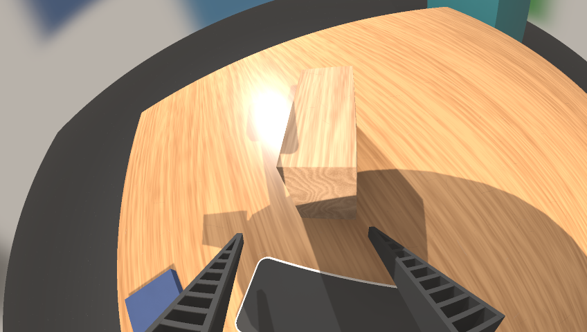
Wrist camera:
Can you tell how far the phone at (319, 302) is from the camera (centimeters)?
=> 15.5 centimeters
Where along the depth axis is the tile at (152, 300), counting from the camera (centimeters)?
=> 17.7 centimeters
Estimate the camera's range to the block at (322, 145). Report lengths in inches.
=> 5.9 inches
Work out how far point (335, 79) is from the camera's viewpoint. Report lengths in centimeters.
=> 19.4 centimeters
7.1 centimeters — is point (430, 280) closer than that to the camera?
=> No
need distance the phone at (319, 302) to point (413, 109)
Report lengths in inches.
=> 9.8 inches
